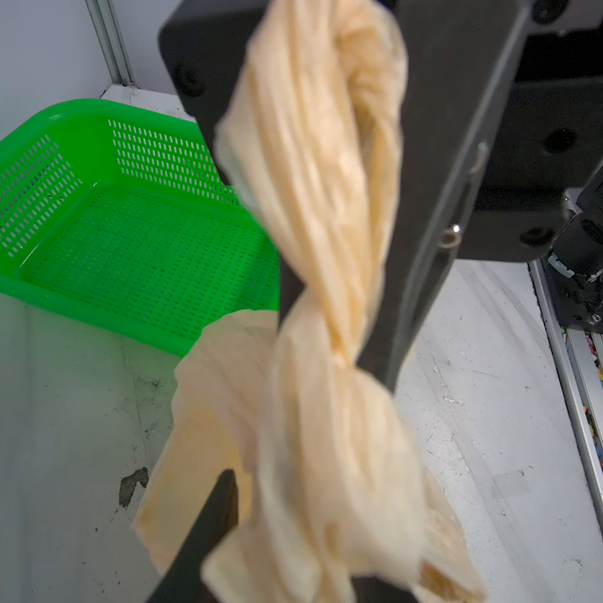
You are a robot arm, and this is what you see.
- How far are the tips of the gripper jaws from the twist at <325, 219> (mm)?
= 78
